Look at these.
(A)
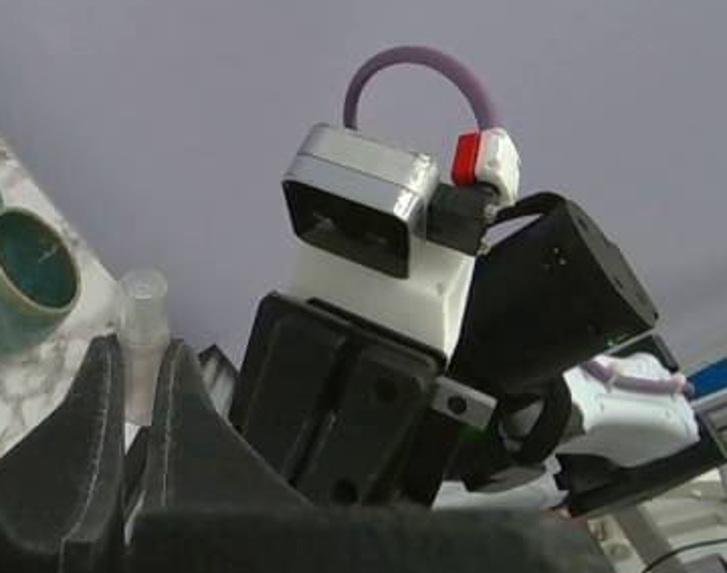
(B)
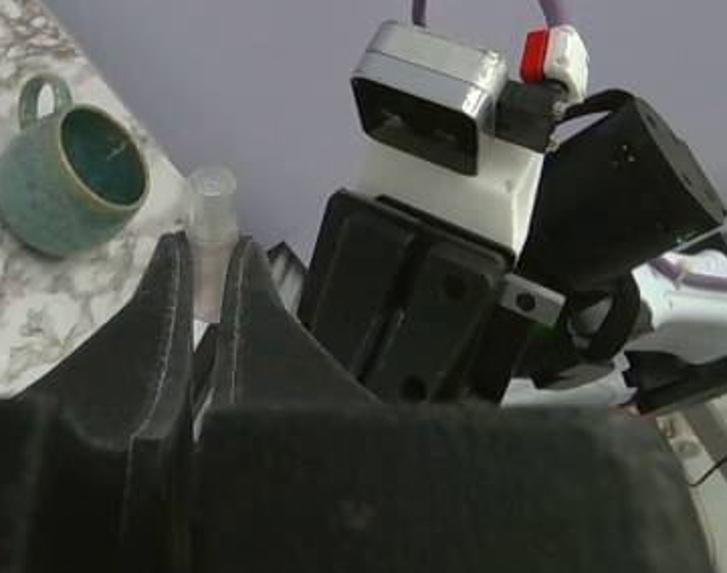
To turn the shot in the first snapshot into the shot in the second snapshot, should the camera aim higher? no
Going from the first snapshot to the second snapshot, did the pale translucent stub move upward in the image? yes
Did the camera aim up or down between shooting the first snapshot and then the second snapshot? down
